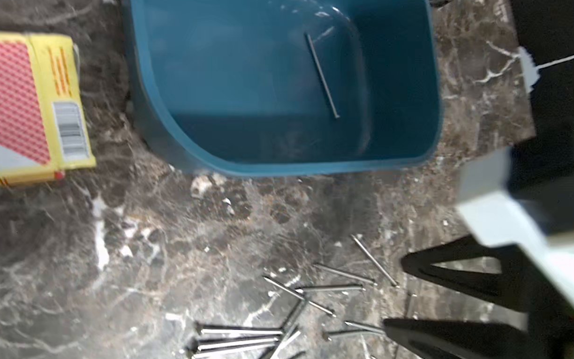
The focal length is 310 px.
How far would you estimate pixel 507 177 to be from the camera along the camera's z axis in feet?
0.47

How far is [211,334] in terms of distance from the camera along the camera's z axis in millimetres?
198

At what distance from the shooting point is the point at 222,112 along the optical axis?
0.23 metres

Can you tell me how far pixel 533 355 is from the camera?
0.16 m

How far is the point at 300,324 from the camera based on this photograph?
9.68 inches

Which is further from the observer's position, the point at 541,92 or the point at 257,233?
the point at 541,92

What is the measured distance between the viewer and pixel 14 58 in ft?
0.45

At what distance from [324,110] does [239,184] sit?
10.8 centimetres

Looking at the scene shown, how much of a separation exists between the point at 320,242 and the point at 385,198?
99mm

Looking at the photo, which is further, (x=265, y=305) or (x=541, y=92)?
(x=541, y=92)

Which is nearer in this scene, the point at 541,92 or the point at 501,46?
the point at 501,46

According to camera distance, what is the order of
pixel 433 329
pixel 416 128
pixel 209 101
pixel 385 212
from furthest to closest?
1. pixel 385 212
2. pixel 416 128
3. pixel 209 101
4. pixel 433 329

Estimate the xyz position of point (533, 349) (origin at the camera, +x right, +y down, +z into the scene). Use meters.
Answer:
(0.113, 0.075, 0.162)

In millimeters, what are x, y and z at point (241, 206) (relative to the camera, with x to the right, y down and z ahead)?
(-35, 19, 228)

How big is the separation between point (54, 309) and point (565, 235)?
233mm

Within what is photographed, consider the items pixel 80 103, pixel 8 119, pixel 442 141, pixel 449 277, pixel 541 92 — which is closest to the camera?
pixel 8 119

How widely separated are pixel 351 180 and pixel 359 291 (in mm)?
95

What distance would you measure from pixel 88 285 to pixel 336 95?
246 mm

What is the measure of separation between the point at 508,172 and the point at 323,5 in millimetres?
223

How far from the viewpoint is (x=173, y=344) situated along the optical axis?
0.595ft

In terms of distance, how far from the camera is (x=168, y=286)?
18.5 centimetres

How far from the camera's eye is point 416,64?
0.30 meters

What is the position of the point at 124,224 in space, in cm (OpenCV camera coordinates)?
(-9.7, 2.5, 17.4)
